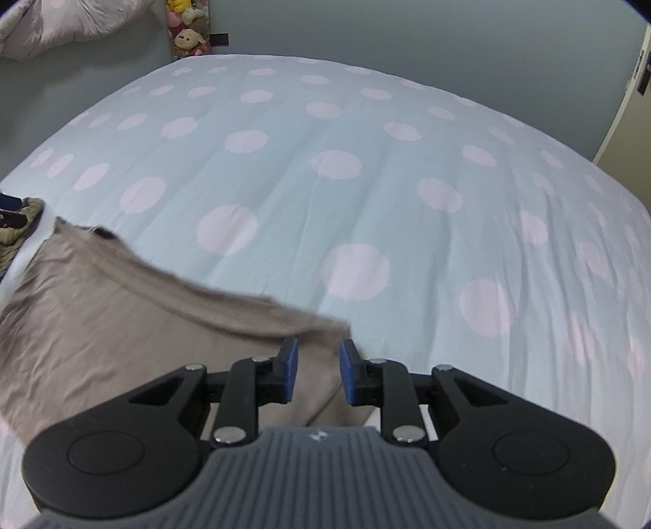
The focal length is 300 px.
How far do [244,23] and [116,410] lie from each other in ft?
5.954

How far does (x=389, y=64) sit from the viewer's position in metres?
1.128

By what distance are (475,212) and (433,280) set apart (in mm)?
138

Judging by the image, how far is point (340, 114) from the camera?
0.469m

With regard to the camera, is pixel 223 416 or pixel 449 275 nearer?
pixel 223 416

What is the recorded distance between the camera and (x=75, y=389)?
0.635 ft

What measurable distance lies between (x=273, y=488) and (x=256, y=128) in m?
0.475

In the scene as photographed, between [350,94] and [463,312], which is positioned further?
[350,94]

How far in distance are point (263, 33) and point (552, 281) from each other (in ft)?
5.479

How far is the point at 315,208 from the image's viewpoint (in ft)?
1.075

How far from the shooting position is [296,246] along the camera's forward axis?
0.297m

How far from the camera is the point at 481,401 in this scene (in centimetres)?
6.9

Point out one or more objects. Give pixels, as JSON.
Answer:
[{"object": "pale pillow", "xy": [61, 24]}, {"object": "striped cloth", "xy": [18, 227]}]

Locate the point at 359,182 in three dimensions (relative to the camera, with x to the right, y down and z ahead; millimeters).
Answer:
(47, -113, 361)

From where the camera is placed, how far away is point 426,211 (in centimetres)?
34.0

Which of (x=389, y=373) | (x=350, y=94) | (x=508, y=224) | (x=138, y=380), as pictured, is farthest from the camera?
(x=350, y=94)

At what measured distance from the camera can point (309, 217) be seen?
0.321 meters

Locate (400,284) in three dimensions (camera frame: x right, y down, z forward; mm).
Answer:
(74, 10, 278)
